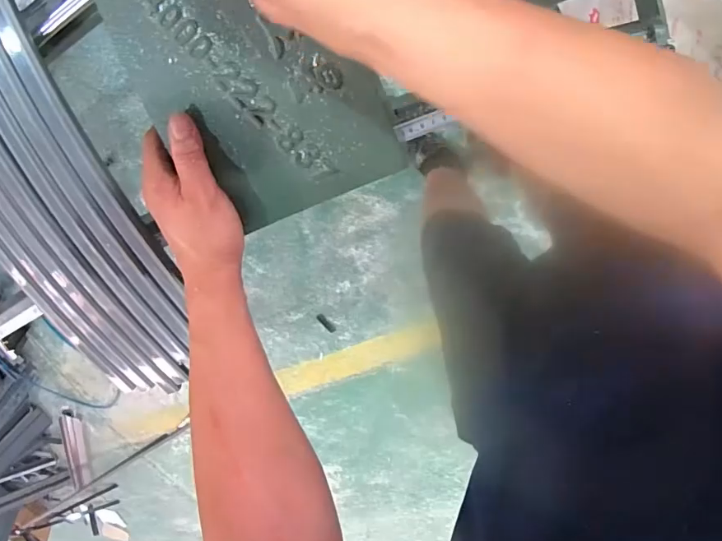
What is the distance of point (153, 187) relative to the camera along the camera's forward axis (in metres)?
0.362

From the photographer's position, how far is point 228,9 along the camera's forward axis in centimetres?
30.8

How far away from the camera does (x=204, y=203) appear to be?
0.359m

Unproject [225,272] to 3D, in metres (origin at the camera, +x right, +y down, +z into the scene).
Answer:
(-0.104, 0.001, 0.379)

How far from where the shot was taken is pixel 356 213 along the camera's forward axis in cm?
129.0

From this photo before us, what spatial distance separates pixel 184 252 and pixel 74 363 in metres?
1.585

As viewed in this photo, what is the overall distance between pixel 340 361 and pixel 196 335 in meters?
1.187

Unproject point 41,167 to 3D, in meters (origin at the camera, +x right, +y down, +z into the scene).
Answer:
(-0.309, -0.094, 0.406)

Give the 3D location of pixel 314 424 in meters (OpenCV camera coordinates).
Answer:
(-0.172, 0.527, 1.688)

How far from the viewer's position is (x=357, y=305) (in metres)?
1.426

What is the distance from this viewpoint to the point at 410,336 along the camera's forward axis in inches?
61.45

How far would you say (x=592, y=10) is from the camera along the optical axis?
2.815 ft

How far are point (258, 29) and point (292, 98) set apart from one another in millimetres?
56

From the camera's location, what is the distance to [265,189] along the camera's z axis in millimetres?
381

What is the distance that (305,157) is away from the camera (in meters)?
0.366
